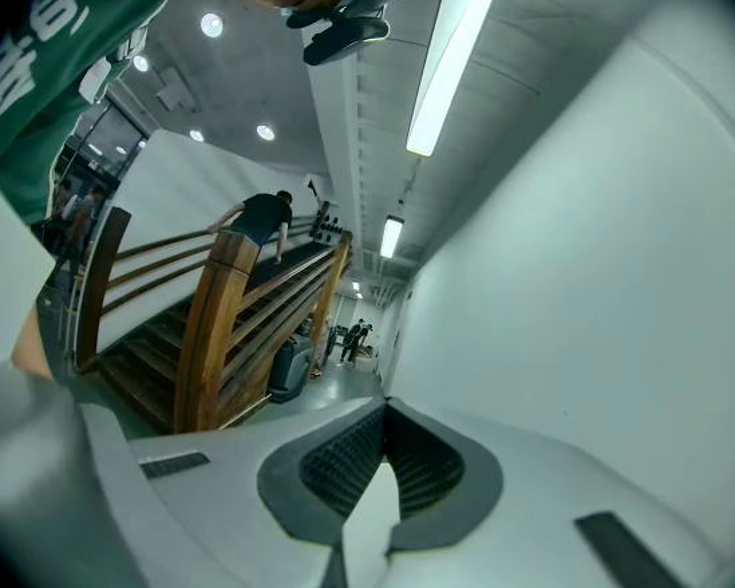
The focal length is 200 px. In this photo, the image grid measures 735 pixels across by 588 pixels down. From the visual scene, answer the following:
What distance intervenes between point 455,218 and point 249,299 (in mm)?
1927

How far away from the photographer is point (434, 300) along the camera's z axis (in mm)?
1894

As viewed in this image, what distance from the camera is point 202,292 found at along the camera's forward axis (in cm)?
81.5

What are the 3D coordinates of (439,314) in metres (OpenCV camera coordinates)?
(0.604, 0.167, 1.613)

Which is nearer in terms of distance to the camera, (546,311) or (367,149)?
(546,311)

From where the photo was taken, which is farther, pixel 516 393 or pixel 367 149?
pixel 367 149

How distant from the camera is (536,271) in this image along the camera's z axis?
1.962ft

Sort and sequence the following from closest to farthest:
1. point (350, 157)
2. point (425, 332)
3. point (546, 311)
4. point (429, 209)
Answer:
point (546, 311)
point (350, 157)
point (425, 332)
point (429, 209)

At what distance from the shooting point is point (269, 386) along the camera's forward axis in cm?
187.7

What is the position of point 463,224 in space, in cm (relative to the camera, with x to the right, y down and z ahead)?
(82.6, -61.5, 159.0)

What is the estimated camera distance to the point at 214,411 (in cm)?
86.8

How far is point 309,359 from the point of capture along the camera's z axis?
90.40 inches

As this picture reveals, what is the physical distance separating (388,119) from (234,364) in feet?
6.690

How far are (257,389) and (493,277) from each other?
1998mm

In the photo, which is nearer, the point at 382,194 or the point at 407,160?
the point at 407,160

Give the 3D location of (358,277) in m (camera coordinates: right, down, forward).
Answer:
(-0.188, -0.320, 4.008)

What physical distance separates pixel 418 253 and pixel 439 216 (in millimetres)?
1114

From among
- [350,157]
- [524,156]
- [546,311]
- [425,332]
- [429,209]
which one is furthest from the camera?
[429,209]

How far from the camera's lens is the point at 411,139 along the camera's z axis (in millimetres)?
1037

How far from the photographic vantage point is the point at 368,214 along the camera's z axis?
8.880 feet

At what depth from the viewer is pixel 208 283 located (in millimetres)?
819

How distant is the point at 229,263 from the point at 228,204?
6.792 ft

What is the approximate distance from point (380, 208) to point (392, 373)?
7.658 ft
